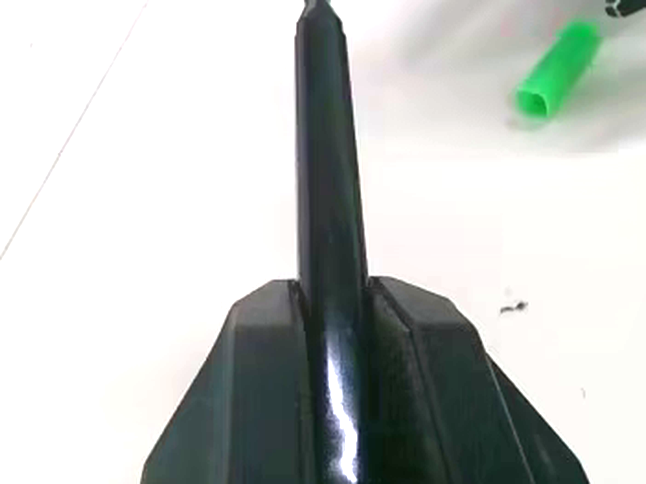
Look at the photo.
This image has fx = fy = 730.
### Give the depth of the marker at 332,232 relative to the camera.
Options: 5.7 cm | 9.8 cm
9.8 cm

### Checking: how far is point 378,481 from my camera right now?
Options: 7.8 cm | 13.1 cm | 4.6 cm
7.8 cm

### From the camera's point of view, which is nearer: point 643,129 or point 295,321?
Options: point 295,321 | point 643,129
point 295,321

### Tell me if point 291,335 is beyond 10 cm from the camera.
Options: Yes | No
No

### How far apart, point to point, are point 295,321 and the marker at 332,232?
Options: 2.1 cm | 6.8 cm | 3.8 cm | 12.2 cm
2.1 cm

